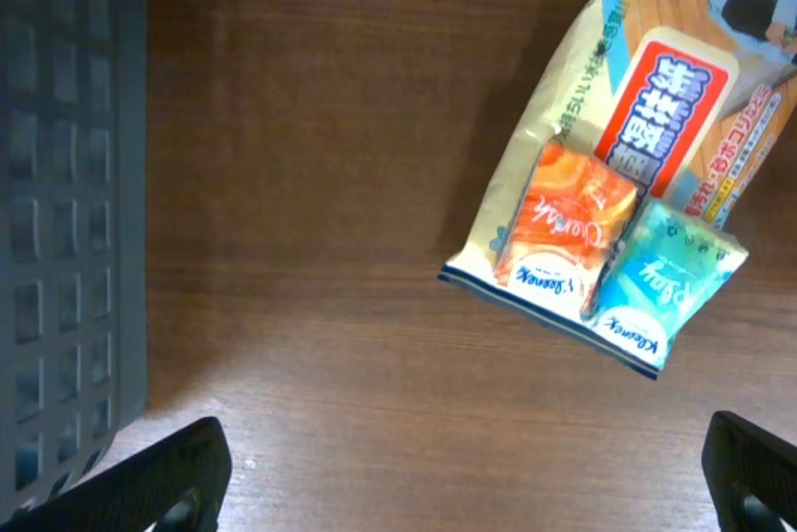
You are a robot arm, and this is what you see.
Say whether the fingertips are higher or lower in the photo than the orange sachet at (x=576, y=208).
In the photo, the fingertips appear lower than the orange sachet at (x=576, y=208).
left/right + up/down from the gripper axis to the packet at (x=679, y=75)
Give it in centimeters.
You'd move 10.5 centimeters to the right and 5.3 centimeters up.
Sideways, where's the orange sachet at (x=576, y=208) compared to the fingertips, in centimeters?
Should be 5.3 centimeters to the right.
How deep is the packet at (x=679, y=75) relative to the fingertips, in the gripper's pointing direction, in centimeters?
Estimated 18.9 centimeters.
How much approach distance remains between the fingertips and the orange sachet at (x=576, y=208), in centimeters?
The orange sachet at (x=576, y=208) is 15.9 centimeters ahead.
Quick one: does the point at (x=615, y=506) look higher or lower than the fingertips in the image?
The point at (x=615, y=506) is lower in the image.
